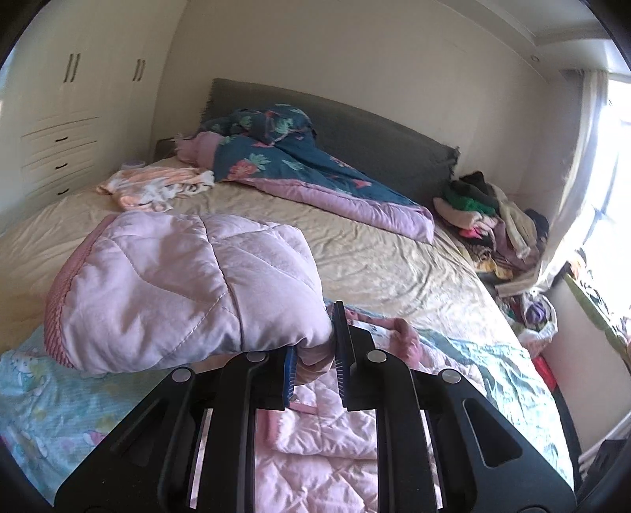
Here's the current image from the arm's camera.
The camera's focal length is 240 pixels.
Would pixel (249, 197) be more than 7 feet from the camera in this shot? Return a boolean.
False
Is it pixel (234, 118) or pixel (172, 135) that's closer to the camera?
Pixel (234, 118).
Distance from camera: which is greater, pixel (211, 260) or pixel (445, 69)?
Pixel (445, 69).
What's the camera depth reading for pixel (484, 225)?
About 5 feet.
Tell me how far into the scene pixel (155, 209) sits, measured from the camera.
About 2 feet.
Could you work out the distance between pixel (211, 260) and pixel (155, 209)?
About 3 feet.
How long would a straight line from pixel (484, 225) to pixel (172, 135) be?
About 9 feet.
